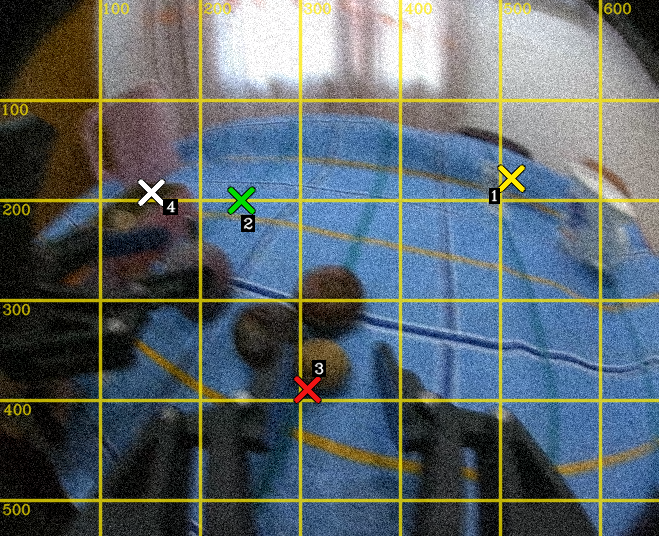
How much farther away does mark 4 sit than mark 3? approx. 13.6 cm
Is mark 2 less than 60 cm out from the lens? yes
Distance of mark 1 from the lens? approx. 25.8 cm
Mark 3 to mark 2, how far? approx. 23.6 cm
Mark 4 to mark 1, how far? approx. 49.0 cm
